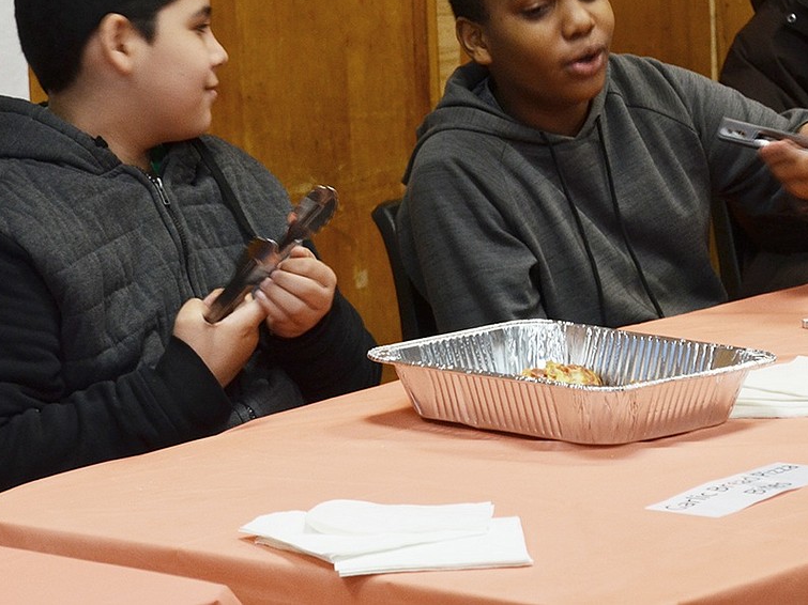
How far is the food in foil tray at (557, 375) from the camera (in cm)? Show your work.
Opposite edges: (523, 371), (602, 381)
Physical size ≈ 6.2 cm
Size in pixels = √((602 − 523)² + (381 − 371)²) = 80 px
Focal length ≈ 2680 px
Depth = focal length × physical size / size in pixels = 2680 × 6.2 / 80 = 207.7 cm
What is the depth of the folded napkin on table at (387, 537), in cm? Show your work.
Opposite edges: (242, 534), (525, 536)
Physical size ≈ 19.1 cm
Size in pixels = √((525 − 242)² + (536 − 534)²) = 283 px
Depth = focal length × physical size / size in pixels = 2680 × 19.1 / 283 = 180.9 cm
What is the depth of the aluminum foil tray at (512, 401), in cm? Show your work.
Opposite edges: (368, 355), (735, 404)
Physical size ≈ 28.4 cm
Size in pixels = √((735 − 368)² + (404 − 355)²) = 370 px
Depth = focal length × physical size / size in pixels = 2680 × 28.4 / 370 = 205.7 cm
